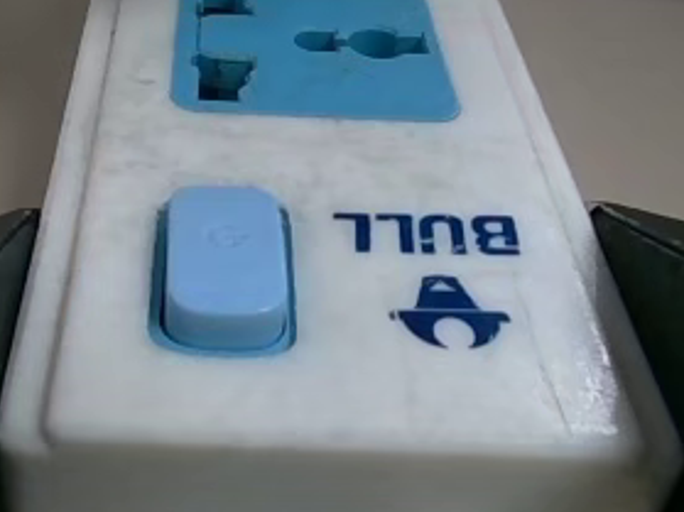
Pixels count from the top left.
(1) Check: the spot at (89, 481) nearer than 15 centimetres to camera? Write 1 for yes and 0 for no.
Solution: 1
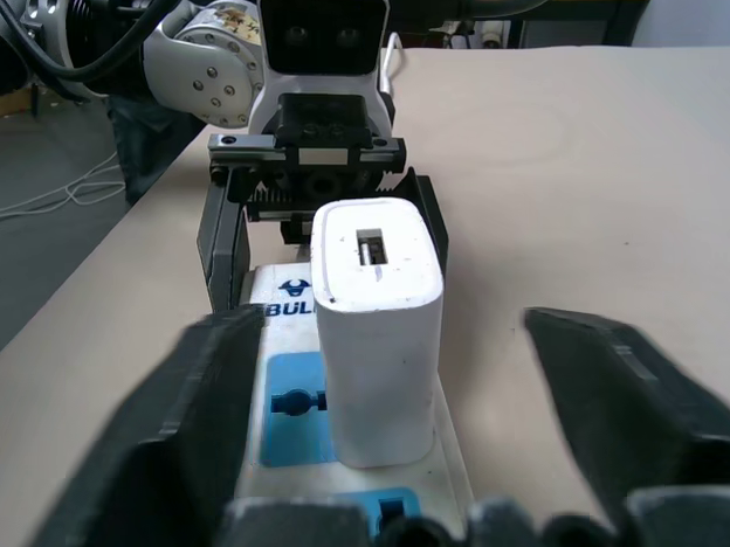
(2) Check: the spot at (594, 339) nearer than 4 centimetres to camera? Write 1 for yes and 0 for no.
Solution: 0
